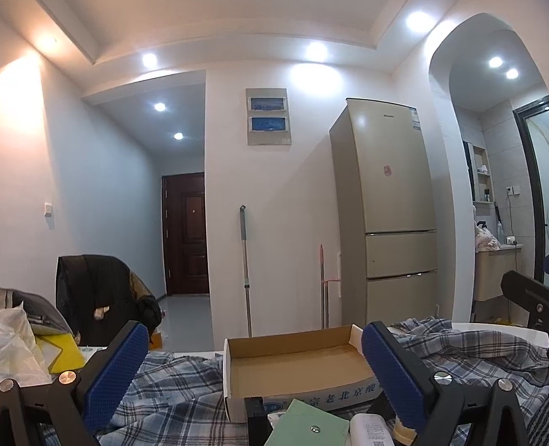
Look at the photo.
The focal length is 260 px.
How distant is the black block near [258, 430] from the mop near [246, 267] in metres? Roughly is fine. 1.6 m
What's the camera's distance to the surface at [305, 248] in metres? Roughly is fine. 1.8 m
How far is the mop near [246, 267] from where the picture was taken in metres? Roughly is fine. 1.7 m
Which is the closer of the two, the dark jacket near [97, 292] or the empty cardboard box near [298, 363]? the empty cardboard box
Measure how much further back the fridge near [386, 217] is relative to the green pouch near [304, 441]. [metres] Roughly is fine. 1.2 m
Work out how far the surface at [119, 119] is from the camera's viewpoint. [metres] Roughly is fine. 2.5 m
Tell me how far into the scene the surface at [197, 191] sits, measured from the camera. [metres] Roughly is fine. 4.3 m
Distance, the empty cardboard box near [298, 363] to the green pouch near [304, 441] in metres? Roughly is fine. 0.2 m
